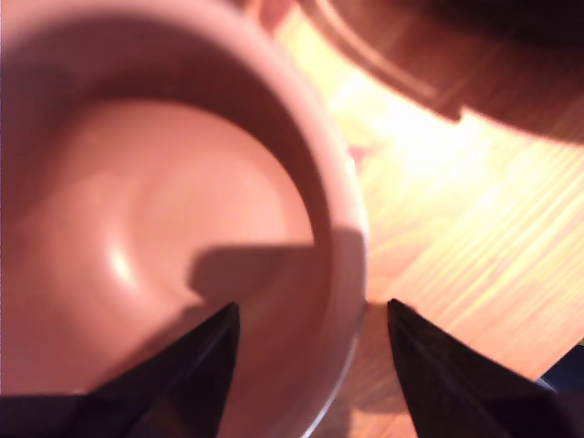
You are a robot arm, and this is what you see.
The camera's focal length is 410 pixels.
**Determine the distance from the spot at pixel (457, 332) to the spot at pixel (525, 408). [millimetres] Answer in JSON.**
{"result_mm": 177}

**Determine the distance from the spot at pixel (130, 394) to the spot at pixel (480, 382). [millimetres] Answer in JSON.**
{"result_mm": 68}

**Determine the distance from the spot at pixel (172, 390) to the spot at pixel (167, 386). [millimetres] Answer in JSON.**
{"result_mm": 2}

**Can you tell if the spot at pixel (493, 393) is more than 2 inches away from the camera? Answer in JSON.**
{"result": true}

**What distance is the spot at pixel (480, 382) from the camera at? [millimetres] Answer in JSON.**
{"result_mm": 81}

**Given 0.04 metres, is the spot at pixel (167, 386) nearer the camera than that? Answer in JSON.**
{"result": false}

